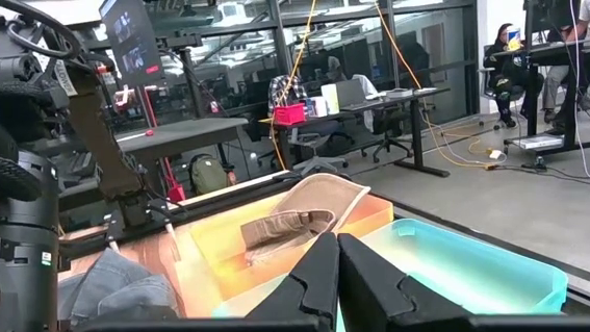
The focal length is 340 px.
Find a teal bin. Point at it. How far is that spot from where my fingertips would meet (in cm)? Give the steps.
Where the fingertips would meet: at (343, 244), depth ~ 10.9 cm
Teal bin: at (495, 281), depth ~ 33.5 cm
Ahead = object depth - fingertip depth = 33.5 - 10.9 = 22.6 cm
Right of the fingertips ~ 17.4 cm
Down from the fingertips ~ 7.6 cm
Total distance = sqrt(ahead**2 + right**2 + down**2) = sqrt(22.6**2 + 17.4**2 + 7.6**2) = 29.5 cm
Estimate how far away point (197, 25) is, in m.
3.848
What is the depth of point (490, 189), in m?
3.017
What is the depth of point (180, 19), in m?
3.773
